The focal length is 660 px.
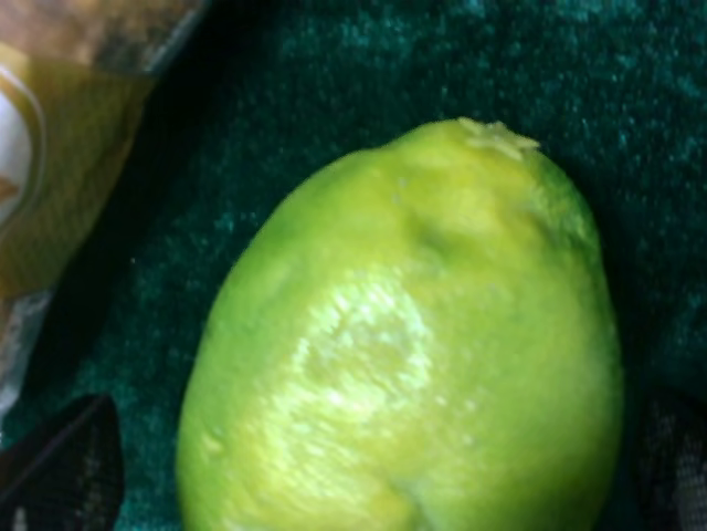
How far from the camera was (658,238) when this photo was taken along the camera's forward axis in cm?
12.6

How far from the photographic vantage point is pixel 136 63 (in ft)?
0.341

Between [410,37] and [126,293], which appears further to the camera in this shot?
[126,293]

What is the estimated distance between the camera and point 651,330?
0.133 metres

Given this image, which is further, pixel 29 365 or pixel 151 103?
pixel 29 365

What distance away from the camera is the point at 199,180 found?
0.419 feet

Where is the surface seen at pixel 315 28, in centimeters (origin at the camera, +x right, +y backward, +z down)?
(-0.6, -11.6, -4.2)

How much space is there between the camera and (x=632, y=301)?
5.14 inches

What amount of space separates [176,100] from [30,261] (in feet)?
0.125

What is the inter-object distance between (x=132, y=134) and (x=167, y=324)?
0.132ft

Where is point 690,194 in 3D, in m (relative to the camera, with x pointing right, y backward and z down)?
(0.062, -0.123, -0.014)

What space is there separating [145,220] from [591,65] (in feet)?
0.286

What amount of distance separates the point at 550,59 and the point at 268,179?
0.179ft

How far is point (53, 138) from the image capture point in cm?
10.1

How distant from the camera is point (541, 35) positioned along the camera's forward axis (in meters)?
0.114

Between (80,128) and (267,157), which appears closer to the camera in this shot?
(80,128)

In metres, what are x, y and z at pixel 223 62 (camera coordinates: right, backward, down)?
(-0.023, -0.120, -0.037)

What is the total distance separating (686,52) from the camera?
114mm

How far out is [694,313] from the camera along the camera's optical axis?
13.1 centimetres

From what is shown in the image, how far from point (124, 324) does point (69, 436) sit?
4.9 centimetres
